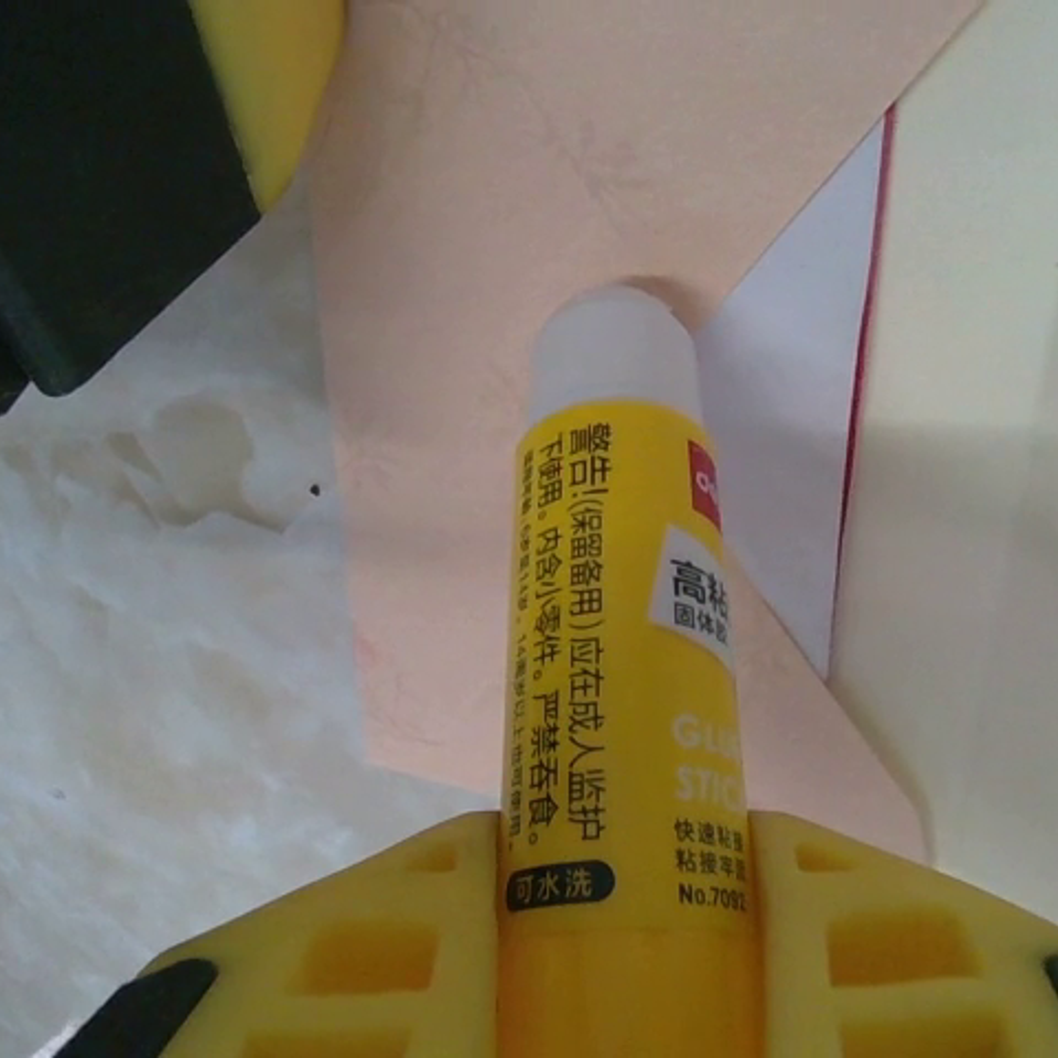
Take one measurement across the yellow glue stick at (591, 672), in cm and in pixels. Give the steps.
Actual size: about 2.2 cm
Endpoints: (508, 672), (730, 672)
Size in pixels = 730 - 508 = 222 px
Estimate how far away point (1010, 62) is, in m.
0.10
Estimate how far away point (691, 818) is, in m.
0.07
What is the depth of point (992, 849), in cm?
13.5
